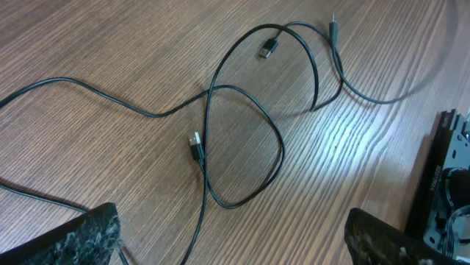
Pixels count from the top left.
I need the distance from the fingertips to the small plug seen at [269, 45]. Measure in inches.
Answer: The separation between the fingertips and the small plug seen at [269, 45] measures 10.6 in.
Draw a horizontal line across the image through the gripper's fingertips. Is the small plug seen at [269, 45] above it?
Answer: Yes.
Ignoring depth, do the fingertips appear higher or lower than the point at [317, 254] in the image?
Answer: In the image, the fingertips appear higher than the point at [317, 254].
